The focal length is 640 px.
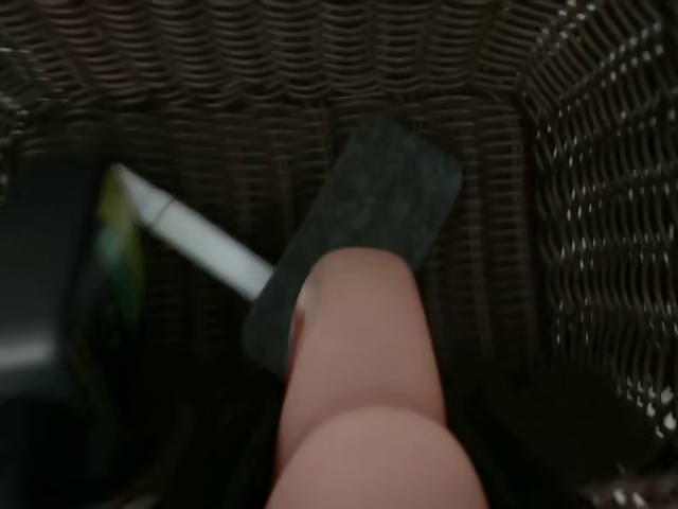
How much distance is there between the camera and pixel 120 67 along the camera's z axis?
0.876 ft

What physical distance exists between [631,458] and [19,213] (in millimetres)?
211

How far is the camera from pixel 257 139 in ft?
0.933

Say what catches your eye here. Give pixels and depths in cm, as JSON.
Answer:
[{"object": "dark-green bottle", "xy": [111, 256], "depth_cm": 22.3}]

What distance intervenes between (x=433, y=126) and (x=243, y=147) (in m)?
0.085

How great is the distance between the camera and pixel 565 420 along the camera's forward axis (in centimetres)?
24.0

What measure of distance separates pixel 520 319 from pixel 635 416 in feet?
0.222

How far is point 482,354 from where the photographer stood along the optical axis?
0.284 m

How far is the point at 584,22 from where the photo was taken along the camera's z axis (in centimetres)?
24.7

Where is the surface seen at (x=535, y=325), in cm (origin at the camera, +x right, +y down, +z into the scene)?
(8.4, 2.9, 28.5)

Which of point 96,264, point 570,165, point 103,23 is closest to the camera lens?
point 96,264

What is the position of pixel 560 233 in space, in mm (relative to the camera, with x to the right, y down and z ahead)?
(93, -11, 277)

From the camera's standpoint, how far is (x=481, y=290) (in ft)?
0.937

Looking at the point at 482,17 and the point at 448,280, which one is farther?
the point at 448,280

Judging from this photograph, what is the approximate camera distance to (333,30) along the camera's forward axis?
0.829 ft

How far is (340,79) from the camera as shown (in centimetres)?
27.6

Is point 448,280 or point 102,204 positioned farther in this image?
point 448,280

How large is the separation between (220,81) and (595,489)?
8.27 inches
